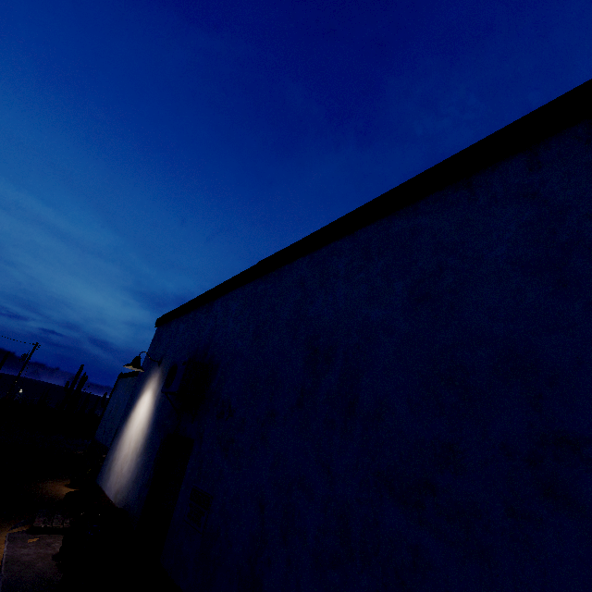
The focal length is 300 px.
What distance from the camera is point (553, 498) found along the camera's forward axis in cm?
147

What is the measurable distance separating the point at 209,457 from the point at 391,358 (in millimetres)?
2901

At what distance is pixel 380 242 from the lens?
317 centimetres

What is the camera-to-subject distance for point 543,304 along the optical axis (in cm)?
184

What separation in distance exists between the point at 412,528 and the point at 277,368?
2.08 m

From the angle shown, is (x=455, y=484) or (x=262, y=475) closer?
(x=455, y=484)

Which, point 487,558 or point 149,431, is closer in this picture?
point 487,558

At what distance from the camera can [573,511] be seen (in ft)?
4.61

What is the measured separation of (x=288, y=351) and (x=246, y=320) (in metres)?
1.39

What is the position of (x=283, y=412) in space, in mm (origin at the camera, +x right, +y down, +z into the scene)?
(-135, 1256, 3203)

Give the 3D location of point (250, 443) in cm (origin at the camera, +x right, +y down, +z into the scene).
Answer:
(-53, 170, 340)

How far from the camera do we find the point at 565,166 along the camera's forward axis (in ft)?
6.82

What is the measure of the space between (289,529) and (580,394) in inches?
92.5

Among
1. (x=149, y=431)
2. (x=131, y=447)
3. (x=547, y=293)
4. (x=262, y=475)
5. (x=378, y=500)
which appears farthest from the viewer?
(x=131, y=447)

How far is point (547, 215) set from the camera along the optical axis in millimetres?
2037

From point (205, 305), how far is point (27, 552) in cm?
511

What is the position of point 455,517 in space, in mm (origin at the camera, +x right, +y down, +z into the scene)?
(931, 1292, 1727)

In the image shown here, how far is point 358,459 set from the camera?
233 cm

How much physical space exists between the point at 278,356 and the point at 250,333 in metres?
0.95

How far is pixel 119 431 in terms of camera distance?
7395 millimetres

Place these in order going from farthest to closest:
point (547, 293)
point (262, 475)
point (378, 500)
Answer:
point (262, 475), point (378, 500), point (547, 293)

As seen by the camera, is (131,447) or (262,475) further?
(131,447)

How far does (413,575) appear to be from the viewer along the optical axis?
176 cm
